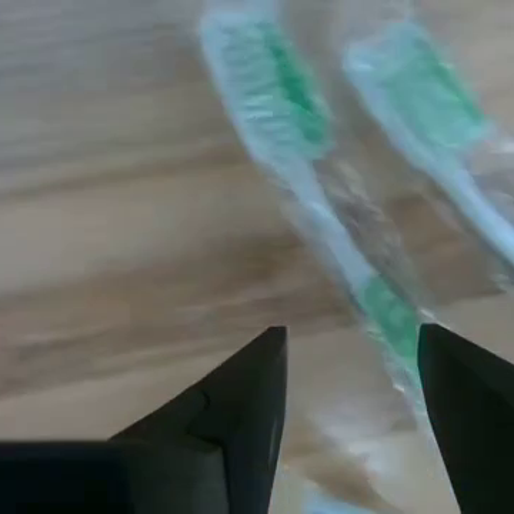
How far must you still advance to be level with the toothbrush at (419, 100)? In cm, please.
Looks like 0.9 cm.
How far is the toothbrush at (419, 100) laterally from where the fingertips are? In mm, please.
Around 12 mm right.
